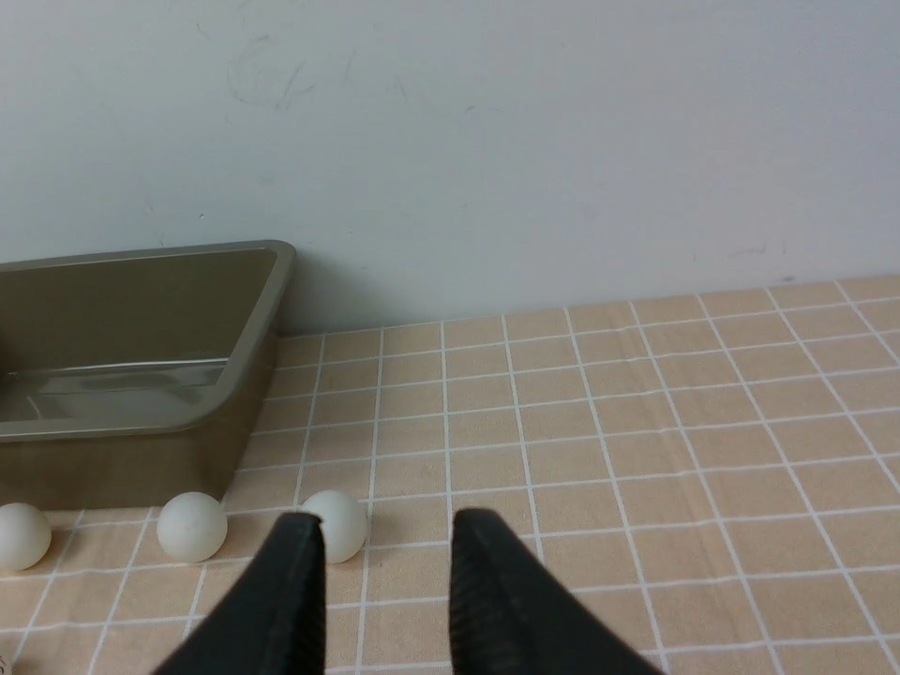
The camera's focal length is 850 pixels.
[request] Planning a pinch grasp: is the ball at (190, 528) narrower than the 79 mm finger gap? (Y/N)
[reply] Y
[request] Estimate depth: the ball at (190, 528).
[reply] 478 mm
